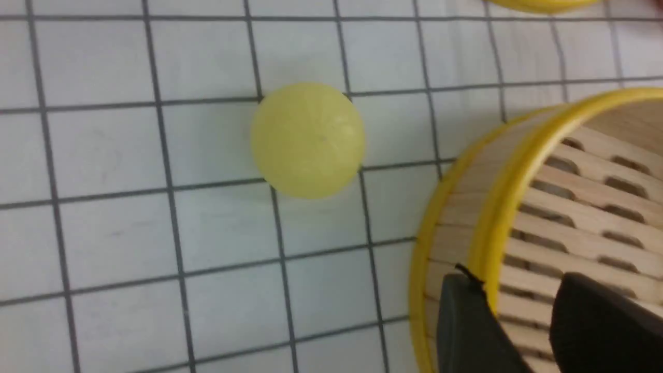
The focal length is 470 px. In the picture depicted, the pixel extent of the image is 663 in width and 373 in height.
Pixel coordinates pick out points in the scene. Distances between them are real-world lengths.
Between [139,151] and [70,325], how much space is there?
3.39 inches

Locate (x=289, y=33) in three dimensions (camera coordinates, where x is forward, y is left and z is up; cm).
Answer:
(25.9, 2.4, 8.7)

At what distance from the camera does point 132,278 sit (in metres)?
0.224

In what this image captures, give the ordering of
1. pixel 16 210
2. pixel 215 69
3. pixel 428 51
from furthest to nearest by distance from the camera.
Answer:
1. pixel 428 51
2. pixel 215 69
3. pixel 16 210

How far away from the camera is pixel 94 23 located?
8.95 inches

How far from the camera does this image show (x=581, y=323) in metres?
0.101

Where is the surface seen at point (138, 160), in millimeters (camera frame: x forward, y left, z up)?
(228, 95, 15)

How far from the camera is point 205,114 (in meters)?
0.240

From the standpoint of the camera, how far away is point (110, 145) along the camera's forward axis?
0.225m

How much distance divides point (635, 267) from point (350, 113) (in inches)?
7.84

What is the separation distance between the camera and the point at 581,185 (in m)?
0.272

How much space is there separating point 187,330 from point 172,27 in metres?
0.152

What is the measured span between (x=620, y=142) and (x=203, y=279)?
0.247 m

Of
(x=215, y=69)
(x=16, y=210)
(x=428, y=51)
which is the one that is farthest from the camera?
(x=428, y=51)

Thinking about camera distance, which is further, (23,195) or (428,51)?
(428,51)

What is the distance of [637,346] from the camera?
0.286ft

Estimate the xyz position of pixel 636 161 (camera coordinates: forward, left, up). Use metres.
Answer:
(0.282, -0.182, 0.018)

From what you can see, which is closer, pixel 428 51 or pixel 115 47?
pixel 115 47

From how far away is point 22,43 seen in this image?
217 mm

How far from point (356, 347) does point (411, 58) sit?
0.171 metres

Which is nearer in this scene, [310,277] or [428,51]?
[310,277]

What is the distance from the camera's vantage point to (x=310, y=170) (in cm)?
22.1

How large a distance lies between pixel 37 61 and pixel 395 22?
19.1cm
